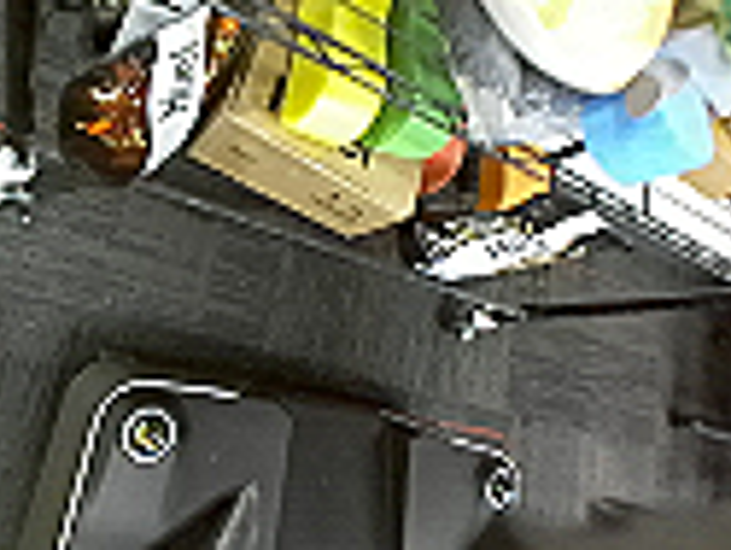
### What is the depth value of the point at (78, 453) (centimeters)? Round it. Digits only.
48

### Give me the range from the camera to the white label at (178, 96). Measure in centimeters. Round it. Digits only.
51

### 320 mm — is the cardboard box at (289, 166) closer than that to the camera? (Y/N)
N

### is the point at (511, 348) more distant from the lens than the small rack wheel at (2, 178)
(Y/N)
Y

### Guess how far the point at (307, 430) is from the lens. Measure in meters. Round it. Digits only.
0.67

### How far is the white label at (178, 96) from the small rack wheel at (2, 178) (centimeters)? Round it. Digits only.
29

